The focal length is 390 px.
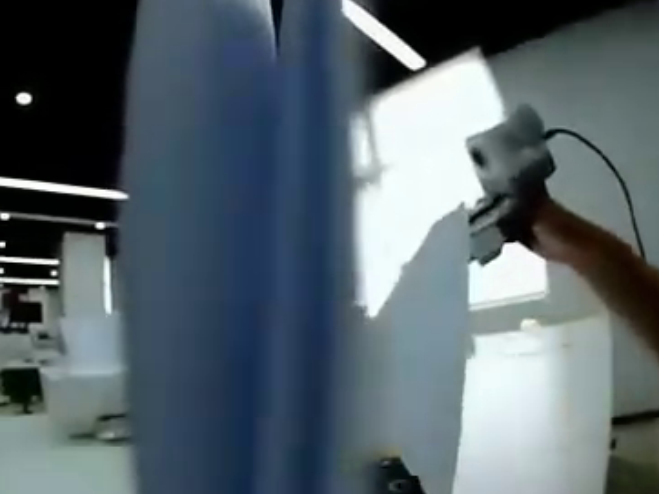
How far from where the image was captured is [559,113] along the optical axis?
2.30 m

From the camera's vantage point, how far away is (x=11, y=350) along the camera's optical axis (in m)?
2.62

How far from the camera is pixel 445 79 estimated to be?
9.556 ft

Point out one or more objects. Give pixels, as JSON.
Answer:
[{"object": "papers", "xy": [237, 261]}]

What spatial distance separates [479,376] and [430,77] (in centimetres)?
271.7

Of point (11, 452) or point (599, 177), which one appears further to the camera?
point (599, 177)

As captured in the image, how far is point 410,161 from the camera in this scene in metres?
3.07

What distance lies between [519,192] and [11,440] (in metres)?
0.97

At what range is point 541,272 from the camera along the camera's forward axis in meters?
2.34

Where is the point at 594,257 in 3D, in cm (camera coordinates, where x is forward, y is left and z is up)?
(33.0, -27.6, -1.2)

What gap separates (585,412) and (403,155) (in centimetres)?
281.9

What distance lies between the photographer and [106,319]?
3.306ft

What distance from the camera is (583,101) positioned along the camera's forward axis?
2174 millimetres

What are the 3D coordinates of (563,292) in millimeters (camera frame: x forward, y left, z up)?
(2221, -1576, -300)

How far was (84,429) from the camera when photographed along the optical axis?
0.65 m

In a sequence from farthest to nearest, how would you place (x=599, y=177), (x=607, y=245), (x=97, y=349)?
(x=599, y=177), (x=97, y=349), (x=607, y=245)

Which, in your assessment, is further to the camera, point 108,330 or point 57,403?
point 108,330

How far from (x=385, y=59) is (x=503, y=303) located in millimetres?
2362
